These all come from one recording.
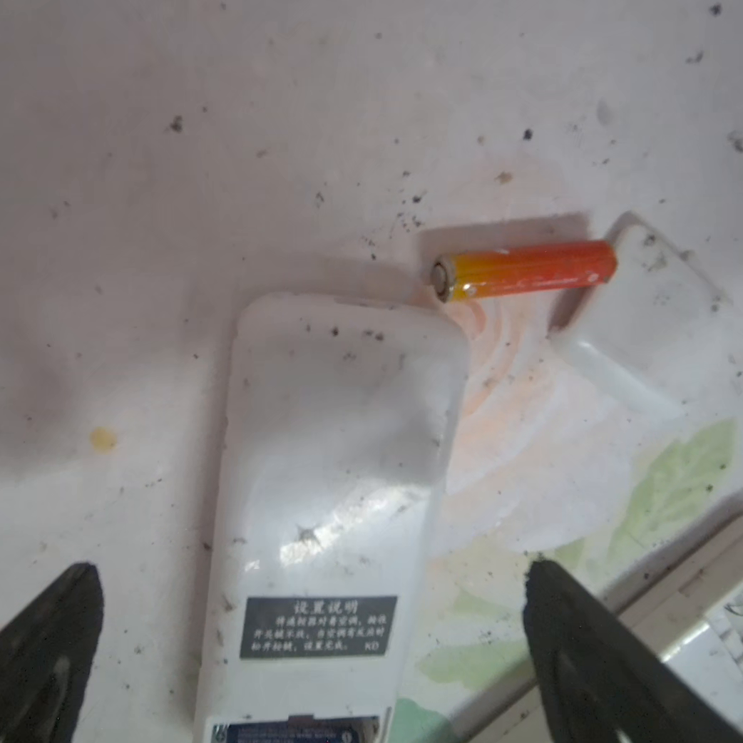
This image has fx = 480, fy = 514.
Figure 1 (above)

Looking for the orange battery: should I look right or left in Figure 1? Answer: right
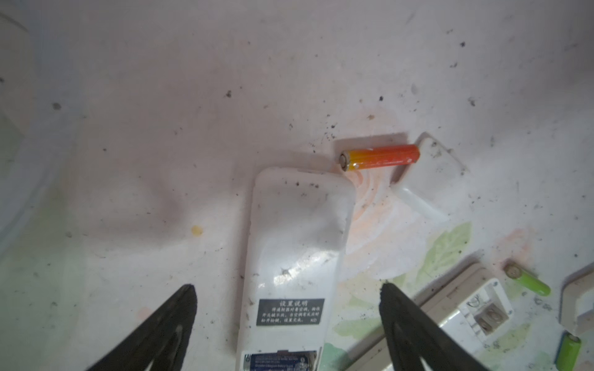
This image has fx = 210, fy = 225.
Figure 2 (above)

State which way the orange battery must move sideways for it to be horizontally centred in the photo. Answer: left
